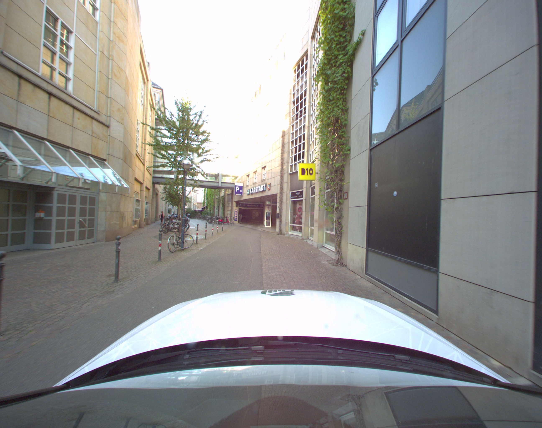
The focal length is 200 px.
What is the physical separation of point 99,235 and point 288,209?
1107 cm

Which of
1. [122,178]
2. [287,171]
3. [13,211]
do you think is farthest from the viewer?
[287,171]

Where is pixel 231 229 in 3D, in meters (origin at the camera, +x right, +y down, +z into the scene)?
(-4.27, 1.61, 19.80)

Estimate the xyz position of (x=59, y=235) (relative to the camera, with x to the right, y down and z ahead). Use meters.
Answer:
(-8.34, 0.87, 7.84)

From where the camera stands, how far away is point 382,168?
4.27 meters

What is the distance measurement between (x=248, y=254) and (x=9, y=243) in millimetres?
8683

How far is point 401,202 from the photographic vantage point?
3.67 m

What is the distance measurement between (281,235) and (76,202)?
37.0 feet

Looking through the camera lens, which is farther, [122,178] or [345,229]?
[122,178]

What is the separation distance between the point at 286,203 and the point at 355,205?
1002cm

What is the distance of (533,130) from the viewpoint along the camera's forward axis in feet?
6.30

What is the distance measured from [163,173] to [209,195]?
2358 centimetres

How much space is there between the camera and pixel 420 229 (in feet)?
10.5

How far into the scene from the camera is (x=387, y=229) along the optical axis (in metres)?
4.10

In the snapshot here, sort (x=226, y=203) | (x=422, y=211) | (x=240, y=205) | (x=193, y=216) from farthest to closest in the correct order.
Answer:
(x=193, y=216) > (x=226, y=203) > (x=240, y=205) > (x=422, y=211)

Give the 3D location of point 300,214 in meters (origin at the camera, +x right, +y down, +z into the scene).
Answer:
(1.82, 0.11, 14.17)

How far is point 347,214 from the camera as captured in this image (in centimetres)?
587

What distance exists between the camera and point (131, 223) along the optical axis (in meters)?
13.6

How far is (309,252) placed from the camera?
8301mm

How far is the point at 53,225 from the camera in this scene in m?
7.60

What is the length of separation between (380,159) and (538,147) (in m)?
2.59

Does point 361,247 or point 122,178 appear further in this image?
point 122,178

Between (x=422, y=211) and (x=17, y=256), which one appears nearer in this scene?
(x=422, y=211)
